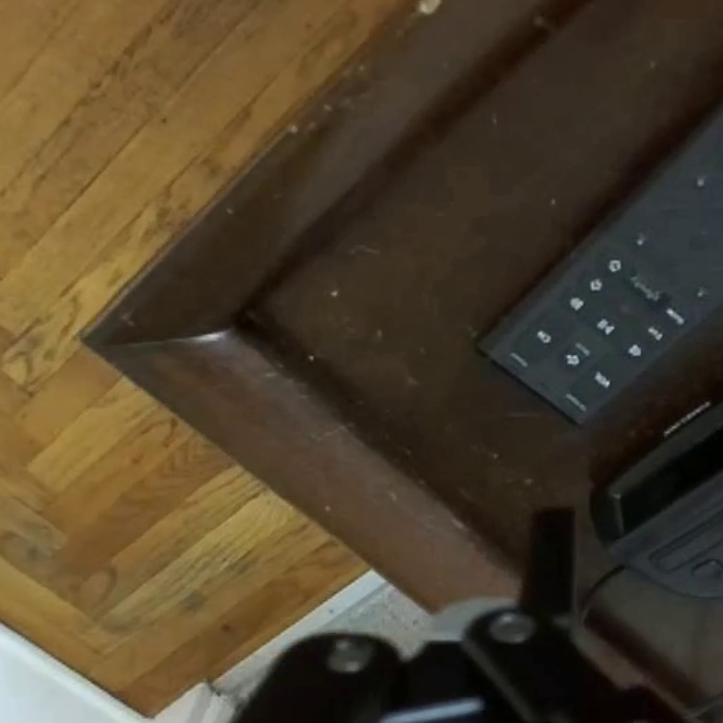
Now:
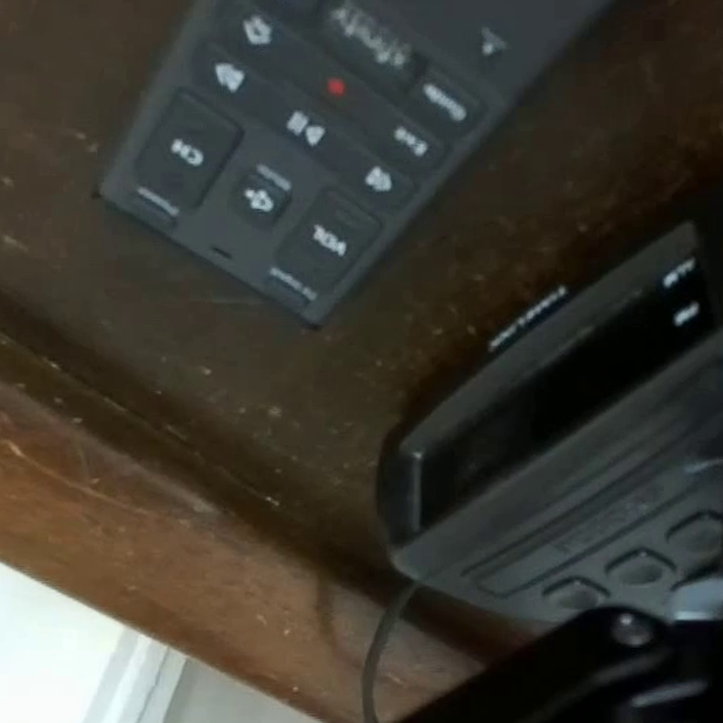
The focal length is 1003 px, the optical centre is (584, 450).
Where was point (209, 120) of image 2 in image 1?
[559, 322]
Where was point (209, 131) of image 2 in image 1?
[557, 327]
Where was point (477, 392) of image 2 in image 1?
[663, 462]
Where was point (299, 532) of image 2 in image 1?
[524, 561]
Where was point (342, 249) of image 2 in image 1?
[607, 384]
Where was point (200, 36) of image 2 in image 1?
[567, 286]
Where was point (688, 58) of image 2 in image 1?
out of view
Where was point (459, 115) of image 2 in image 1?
[680, 322]
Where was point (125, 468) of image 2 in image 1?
[440, 512]
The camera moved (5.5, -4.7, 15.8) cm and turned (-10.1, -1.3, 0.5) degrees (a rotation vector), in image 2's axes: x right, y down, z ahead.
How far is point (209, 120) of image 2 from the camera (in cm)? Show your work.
Match in image 1: (559, 322)
Lens distortion: small
With the camera's turn undone = (559, 322) rotated by (10.1, 1.3, -0.5) degrees = (579, 136)
Parallax in x = 579 - 209 = 370 px
Pixels from centre = 579 - 584 = -5 px
Depth = (focal length · move right - pixels from centre · move ahead) / parallax = (1003 · 5.5 - (-5) · 15.8) / 370 = (5516.5 - (-79)) / 370 = 5595.5 / 370 = 15.1 cm
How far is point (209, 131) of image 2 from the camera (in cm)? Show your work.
Match in image 1: (557, 327)
Lens distortion: small
With the camera's turn undone = (557, 327) rotated by (10.1, 1.3, -0.5) degrees = (577, 142)
Parallax in x = 577 - 209 = 368 px
Pixels from centre = 577 - 584 = -7 px
Depth = (focal length · move right - pixels from centre · move ahead) / parallax = (1003 · 5.5 - (-7) · 15.8) / 368 = (5516.5 - (-110.6)) / 368 = 5627.1 / 368 = 15.3 cm
